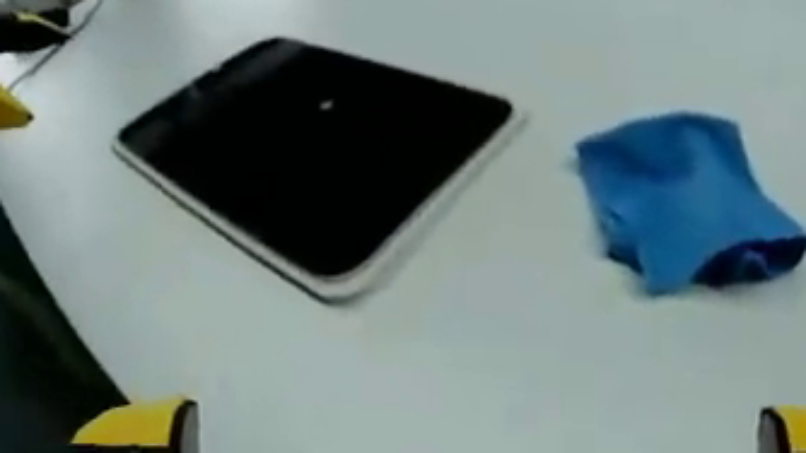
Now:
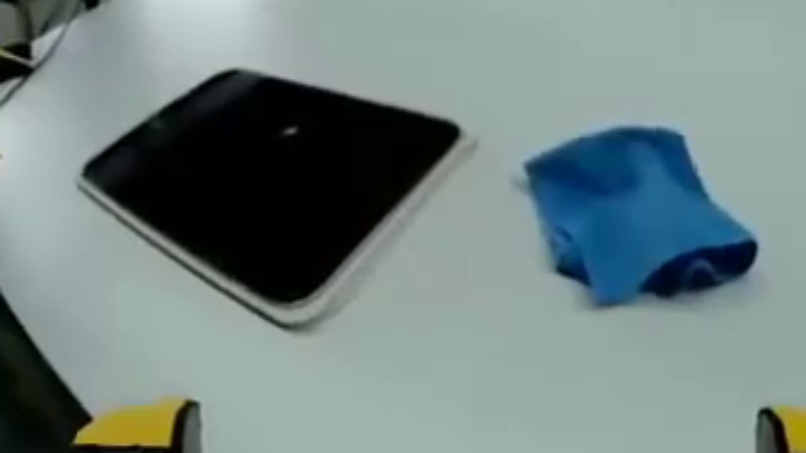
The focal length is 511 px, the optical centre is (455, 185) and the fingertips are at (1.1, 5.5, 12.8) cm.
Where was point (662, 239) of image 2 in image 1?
[715, 229]
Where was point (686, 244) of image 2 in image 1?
[738, 235]
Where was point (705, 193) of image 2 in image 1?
[757, 185]
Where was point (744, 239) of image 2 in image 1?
[795, 234]
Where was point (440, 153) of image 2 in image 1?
[491, 129]
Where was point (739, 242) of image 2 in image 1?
[790, 236]
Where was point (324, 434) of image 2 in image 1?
[359, 415]
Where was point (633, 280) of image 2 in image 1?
[685, 269]
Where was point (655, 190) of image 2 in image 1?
[708, 178]
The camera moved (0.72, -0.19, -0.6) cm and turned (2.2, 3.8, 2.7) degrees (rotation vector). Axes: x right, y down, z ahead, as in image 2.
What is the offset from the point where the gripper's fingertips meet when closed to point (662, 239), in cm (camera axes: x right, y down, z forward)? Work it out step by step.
In image 1: (715, 229)
Lens distortion: too large to triangulate
Depth ≈ 20.5 cm
Right of the camera ≈ 8.8 cm
Down from the camera ≈ 2.3 cm
Offset = (right, down, depth) − fingertips = (8.8, 2.3, 20.5) − (1.1, 5.5, 12.8) = (7.7, -3.2, 7.7) cm
Is that point where the fingertips would close? no
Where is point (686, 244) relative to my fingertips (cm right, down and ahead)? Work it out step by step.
In image 1: (738, 235)
Lens distortion: too large to triangulate
Depth ≈ 19.8 cm
Right of the camera ≈ 9.7 cm
Down from the camera ≈ 2.5 cm
Offset = (right, down, depth) − fingertips = (9.7, 2.5, 19.8) − (1.1, 5.5, 12.8) = (8.6, -3.0, 7.0) cm
Is that point where the fingertips would close? no
